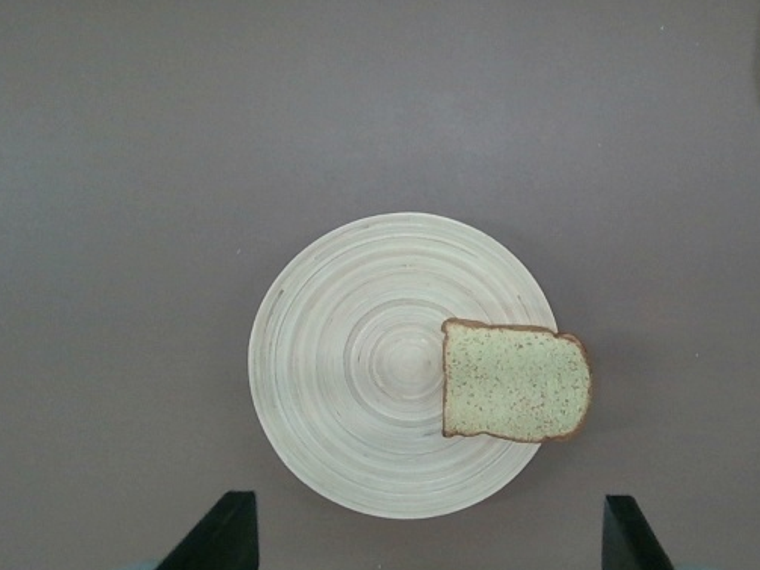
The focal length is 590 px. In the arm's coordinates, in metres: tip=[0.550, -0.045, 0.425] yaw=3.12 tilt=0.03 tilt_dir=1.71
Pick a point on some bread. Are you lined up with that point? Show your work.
Bread: pixel (517, 380)
Going straight down, the gripper lands at: (457, 297)
Gap right in the image ≈ 0.056 m
Gap up in the image ≈ -0.075 m
Image right, in the arm's axes = (cos(yaw), sin(yaw)) = (cos(3.12), sin(3.12)) = (-1.000, 0.022)
Image up, in the arm's axes = (-sin(yaw), cos(yaw)) = (-0.022, -1.000)
Move = gap right × image right + gap up × image up = 0.056 × (-1.000, 0.022) + (-0.075) × (-0.022, -1.000) = (-0.054, 0.076) m
Goal = tip + move = (0.550, -0.045) + (-0.054, 0.076) = (0.496, 0.031) m
Distance to move = √((-0.054)² + 0.076²) = 0.093 m
Lined up (within 0.02 m)? 0.093 ≥ 0.02, so no
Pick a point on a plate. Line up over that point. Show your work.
Plate: pixel (346, 337)
Going straight down, the gripper lands at: (457, 297)
Gap right in the image ≈ -0.110 m
Gap up in the image ≈ -0.039 m
Image right, in the arm's axes = (cos(yaw), sin(yaw)) = (cos(3.12), sin(3.12)) = (-1.000, 0.022)
Image up, in the arm's axes = (-sin(yaw), cos(yaw)) = (-0.022, -1.000)
Move = gap right × image right + gap up × image up = -0.110 × (-1.000, 0.022) + (-0.039) × (-0.022, -1.000) = (0.111, 0.037) m
Goal = tip + move = (0.550, -0.045) + (0.111, 0.037) = (0.661, -0.008) m
Distance to move = √(0.111² + 0.037²) = 0.117 m
Lined up already (within 0.02 m)? 0.117 ≥ 0.02, so no
